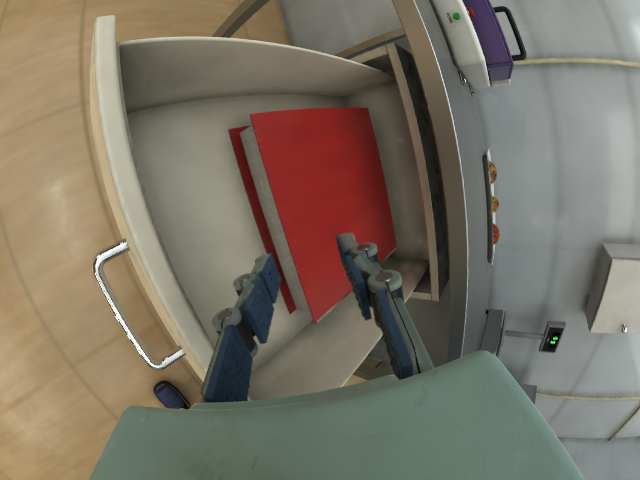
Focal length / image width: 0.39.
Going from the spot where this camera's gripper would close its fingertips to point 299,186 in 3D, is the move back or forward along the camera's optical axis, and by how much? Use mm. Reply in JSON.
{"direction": "forward", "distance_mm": 173}

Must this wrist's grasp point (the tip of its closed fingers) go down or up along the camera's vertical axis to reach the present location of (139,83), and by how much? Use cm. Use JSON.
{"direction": "up", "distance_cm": 17.4}

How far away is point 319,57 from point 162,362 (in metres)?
0.394

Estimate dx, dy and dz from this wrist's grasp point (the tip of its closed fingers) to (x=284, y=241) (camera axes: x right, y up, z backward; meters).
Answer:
(-0.042, 0.019, -0.183)

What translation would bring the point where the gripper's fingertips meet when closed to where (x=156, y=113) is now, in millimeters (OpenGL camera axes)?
(-199, 182, -73)

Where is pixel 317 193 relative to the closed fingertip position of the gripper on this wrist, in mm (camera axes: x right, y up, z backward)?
(5, 90, -199)

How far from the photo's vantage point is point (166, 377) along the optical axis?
729 mm

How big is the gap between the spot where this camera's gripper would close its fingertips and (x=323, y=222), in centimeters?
21.7

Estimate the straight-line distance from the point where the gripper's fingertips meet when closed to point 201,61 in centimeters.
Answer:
22.5

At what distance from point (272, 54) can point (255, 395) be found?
0.448 metres

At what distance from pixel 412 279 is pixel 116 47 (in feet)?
1.896

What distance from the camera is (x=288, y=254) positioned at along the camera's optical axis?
0.359 meters

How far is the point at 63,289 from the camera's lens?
18.70 inches

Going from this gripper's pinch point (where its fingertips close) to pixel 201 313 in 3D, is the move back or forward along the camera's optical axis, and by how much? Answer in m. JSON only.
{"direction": "forward", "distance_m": 0.136}

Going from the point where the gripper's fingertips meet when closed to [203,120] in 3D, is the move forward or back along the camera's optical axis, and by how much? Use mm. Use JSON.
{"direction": "forward", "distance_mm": 124}

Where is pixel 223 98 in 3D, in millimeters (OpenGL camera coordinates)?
(-143, 210, -311)

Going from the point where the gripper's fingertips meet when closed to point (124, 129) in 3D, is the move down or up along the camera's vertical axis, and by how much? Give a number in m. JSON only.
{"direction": "up", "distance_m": 0.087}

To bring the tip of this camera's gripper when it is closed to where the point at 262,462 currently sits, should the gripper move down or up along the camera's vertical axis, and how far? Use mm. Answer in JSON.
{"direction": "down", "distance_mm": 16}

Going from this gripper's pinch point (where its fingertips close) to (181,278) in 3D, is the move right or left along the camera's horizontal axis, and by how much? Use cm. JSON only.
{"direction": "left", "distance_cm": 16.9}

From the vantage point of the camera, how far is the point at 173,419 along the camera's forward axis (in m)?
0.039
